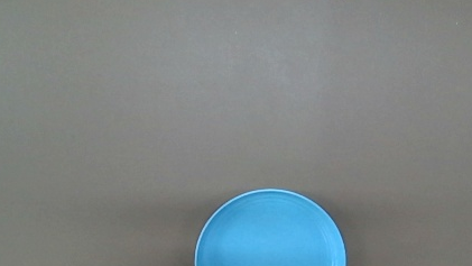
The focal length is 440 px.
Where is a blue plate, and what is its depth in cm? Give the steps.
Location: (270, 259)
Endpoints: (195, 262), (345, 262)
Apparent span = 345 − 195 = 150 px
Actual span ≈ 19.7 cm
Depth = focal length × actual span ÷ apparent span = 440 × 19.7 ÷ 150 = 57.8 cm
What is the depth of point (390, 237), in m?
0.59
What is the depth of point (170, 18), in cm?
55.6
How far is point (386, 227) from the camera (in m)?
0.59
